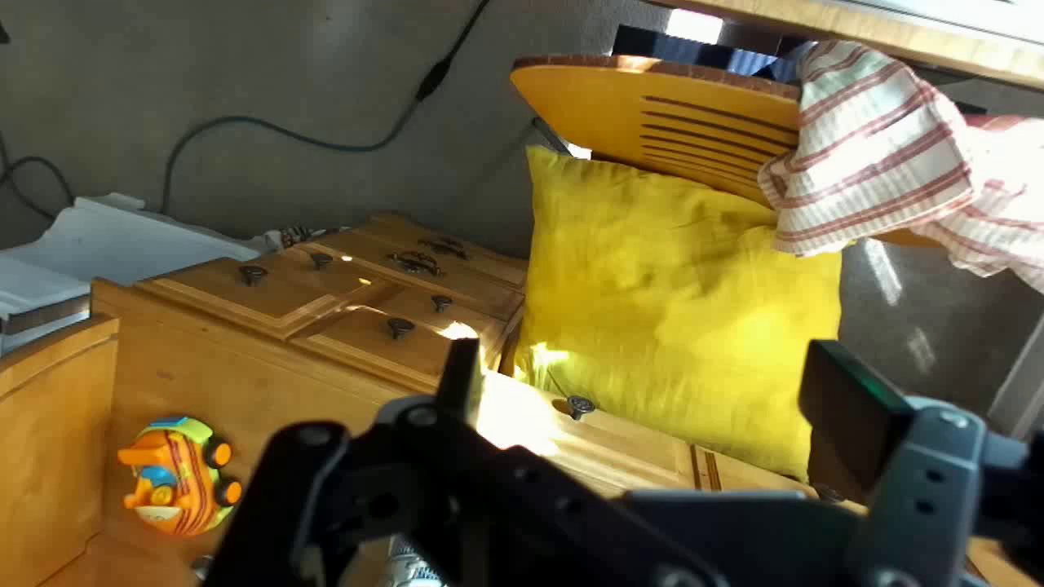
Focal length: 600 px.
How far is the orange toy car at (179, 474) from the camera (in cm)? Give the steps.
Actual span: about 11.7 cm
Endpoints: (172, 417), (188, 536)
Apparent span = sqrt((188 - 172)^2 + (536 - 417)^2) = 120 px
Distance from the camera = focal length * actual span / apparent span = 600 * 11.7 / 120 = 58.5 cm
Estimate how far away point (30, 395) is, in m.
0.53
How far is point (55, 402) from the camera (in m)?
0.56
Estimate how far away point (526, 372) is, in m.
0.81
